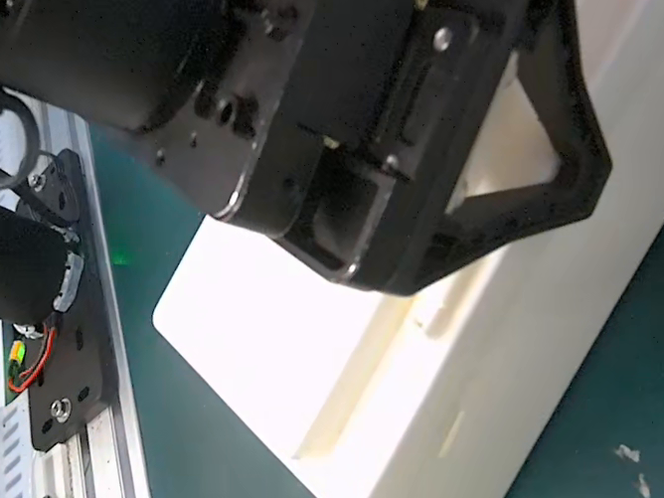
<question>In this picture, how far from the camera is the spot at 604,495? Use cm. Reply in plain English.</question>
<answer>Its depth is about 21.7 cm.</answer>
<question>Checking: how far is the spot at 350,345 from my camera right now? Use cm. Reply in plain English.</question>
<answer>Close to 18.9 cm.</answer>
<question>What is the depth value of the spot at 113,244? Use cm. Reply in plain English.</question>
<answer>It's about 41.8 cm away.</answer>
